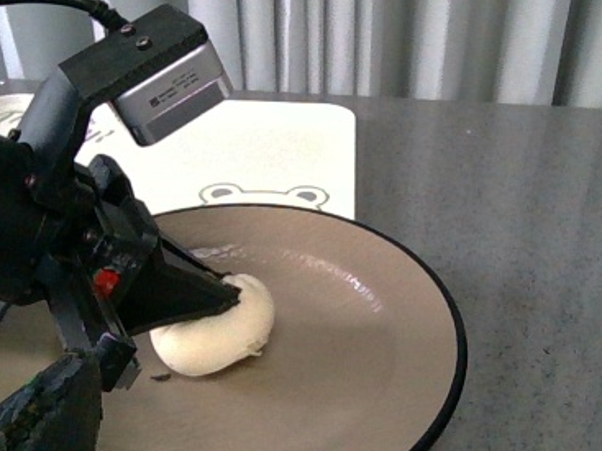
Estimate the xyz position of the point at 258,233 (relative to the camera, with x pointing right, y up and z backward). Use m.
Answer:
(-0.025, -0.005, -0.390)

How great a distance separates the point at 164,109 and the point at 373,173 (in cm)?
34.2

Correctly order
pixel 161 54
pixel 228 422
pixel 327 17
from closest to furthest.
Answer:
pixel 161 54, pixel 228 422, pixel 327 17

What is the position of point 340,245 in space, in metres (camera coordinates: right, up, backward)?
(0.023, -0.011, -0.377)

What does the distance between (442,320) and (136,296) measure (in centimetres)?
14.3

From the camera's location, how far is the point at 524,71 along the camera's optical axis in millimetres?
693

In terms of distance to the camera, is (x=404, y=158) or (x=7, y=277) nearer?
(x=7, y=277)

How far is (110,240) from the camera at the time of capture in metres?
0.247

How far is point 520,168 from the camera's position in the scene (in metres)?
0.571

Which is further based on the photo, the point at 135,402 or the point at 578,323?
the point at 578,323

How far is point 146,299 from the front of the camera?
27.8 cm

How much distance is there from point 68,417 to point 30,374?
0.739ft

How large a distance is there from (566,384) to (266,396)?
0.160 m

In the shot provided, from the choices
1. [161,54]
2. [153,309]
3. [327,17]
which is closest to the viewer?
[161,54]

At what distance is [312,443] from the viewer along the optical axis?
28.7 centimetres

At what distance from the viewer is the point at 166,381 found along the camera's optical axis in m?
0.327

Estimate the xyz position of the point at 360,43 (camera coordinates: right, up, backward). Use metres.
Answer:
(0.062, 0.193, -0.691)

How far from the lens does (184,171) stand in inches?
21.72

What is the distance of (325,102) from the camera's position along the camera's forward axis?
0.700 metres

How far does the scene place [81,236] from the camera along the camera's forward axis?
0.827 feet

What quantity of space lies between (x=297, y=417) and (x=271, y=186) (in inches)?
10.17

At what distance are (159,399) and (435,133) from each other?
410mm

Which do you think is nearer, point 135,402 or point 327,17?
point 135,402
